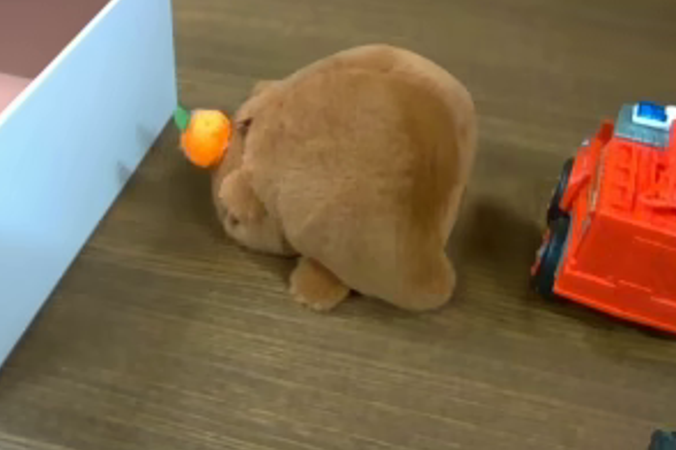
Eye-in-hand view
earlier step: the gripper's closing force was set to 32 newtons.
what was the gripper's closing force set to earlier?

it was set to 32 newtons.

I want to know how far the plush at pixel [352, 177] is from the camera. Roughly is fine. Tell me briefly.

The z-distance from the camera to the plush at pixel [352, 177] is 27 centimetres.

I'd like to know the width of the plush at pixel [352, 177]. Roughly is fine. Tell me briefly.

Edge to edge, the plush at pixel [352, 177] spans 10 centimetres.

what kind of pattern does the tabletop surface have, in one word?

woodgrain

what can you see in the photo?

brown plush animal, red toy vehicle, part of a white box, small dark object at the edge

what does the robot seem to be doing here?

it looks like it's tidying up toys, maybe putting them in the box.

